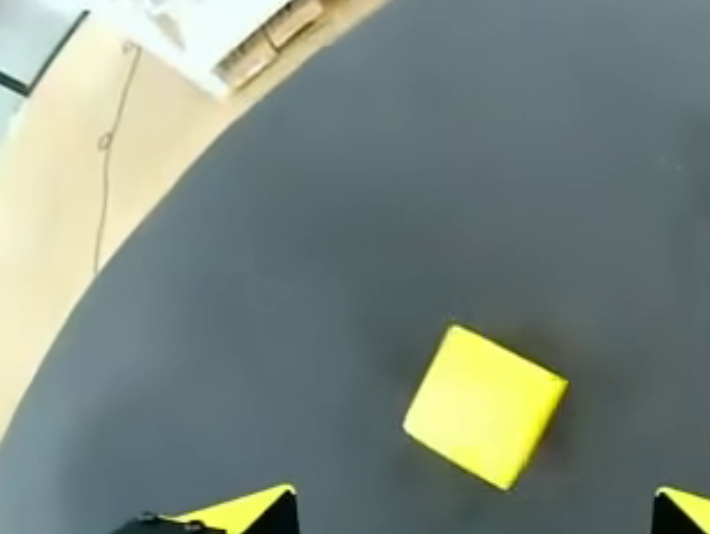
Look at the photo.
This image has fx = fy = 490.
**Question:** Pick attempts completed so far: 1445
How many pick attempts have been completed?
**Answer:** 1445 pick attempts

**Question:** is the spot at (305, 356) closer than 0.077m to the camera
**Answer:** no

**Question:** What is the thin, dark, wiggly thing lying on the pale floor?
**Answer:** A cable or cord

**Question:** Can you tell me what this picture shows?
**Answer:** A yellow block sits on a dark grey surface with a curved edge, with yellow-and-black gripper tips at the bottom and a pale floor in the upper left.

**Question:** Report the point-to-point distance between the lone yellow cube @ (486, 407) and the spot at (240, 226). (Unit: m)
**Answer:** It comes to 0.130m.

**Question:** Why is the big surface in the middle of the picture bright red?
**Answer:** It isn't red; the big surface is dark grey.

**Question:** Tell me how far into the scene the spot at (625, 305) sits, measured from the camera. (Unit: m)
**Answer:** Roughly 0.126m.

